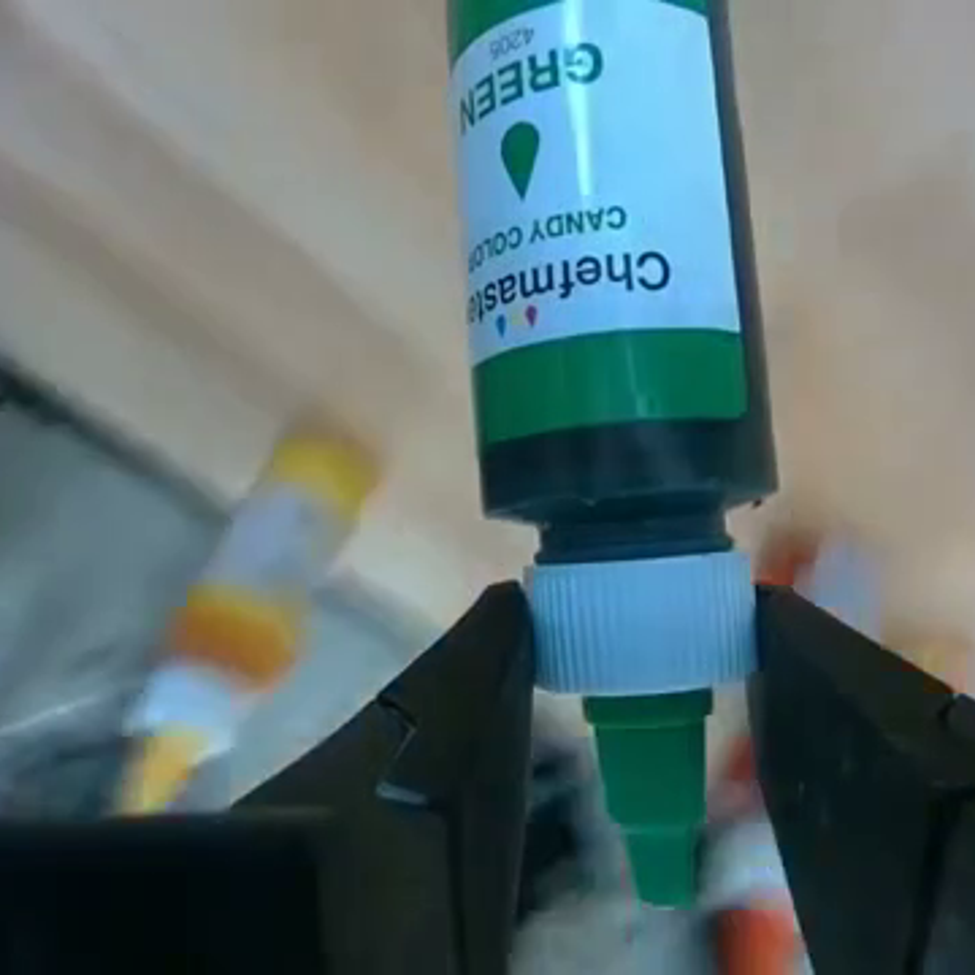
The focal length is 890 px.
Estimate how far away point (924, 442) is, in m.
0.215
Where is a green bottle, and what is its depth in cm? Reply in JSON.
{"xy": [602, 258], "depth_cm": 9.1}
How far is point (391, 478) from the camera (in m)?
0.287
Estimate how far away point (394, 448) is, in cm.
27.3
